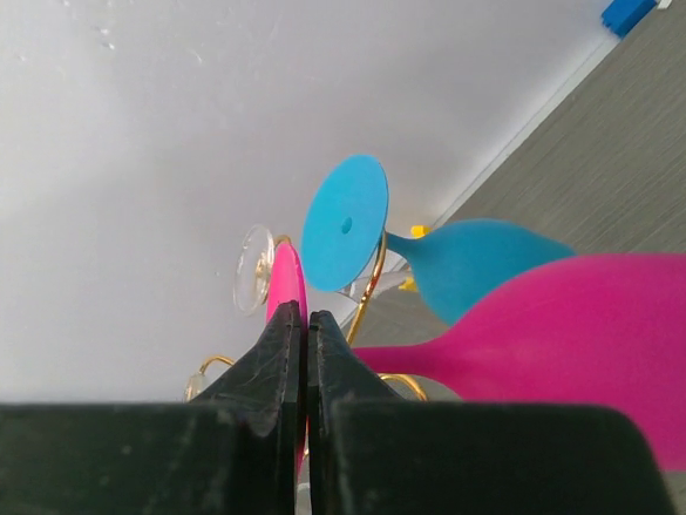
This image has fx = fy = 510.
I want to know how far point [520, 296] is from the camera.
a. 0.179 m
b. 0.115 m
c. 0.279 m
a. 0.179 m
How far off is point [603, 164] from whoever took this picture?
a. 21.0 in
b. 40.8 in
a. 21.0 in
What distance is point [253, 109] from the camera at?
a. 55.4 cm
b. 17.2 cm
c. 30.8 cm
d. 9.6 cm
a. 55.4 cm
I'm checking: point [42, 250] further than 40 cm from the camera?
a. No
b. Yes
b. Yes
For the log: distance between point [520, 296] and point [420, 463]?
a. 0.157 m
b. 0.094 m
a. 0.157 m
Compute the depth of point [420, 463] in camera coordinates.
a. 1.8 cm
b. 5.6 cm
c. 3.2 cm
c. 3.2 cm
